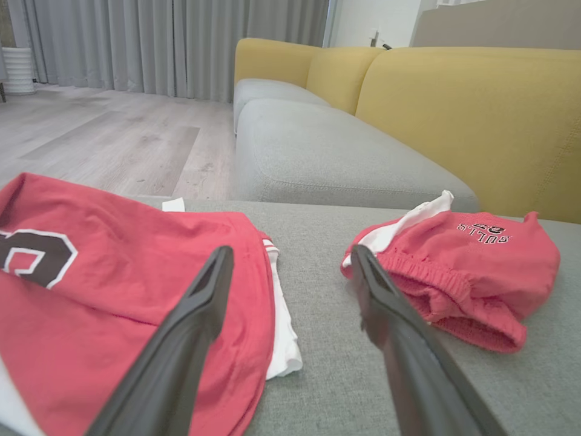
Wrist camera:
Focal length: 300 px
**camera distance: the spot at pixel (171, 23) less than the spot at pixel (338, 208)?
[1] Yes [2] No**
2

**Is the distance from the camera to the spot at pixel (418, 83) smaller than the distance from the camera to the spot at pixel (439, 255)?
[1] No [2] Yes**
1

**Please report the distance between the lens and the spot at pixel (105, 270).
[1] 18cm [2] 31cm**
1

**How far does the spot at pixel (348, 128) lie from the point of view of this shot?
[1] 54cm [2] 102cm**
2

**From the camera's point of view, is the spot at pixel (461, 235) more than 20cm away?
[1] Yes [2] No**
1

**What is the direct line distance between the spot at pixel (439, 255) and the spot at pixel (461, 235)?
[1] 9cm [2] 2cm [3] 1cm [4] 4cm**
1

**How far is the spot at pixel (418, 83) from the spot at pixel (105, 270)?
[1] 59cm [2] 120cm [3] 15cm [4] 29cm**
2

